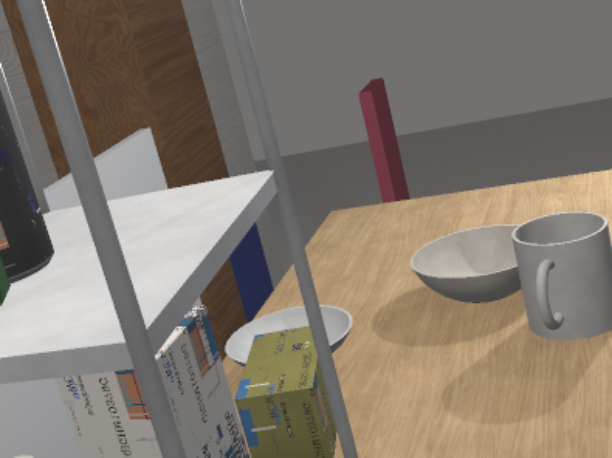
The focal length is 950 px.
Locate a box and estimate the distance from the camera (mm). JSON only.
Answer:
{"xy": [285, 403], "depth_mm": 783}

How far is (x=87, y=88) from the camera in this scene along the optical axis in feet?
6.81

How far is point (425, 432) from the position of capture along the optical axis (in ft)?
2.69

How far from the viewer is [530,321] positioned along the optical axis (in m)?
0.95

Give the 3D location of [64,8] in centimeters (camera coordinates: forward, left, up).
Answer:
(202.2, 52.4, 48.1)

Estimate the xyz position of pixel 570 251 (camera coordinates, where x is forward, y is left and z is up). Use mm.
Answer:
(890, -237, -20)

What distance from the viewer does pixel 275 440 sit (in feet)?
2.61

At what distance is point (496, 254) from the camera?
1114 millimetres

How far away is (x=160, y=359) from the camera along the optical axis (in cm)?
49.7

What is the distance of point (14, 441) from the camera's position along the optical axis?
1.11 m

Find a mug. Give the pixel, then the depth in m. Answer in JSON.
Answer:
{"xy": [567, 276], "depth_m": 0.898}

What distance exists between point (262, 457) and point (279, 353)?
3.78 inches

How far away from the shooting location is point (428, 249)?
43.71 inches
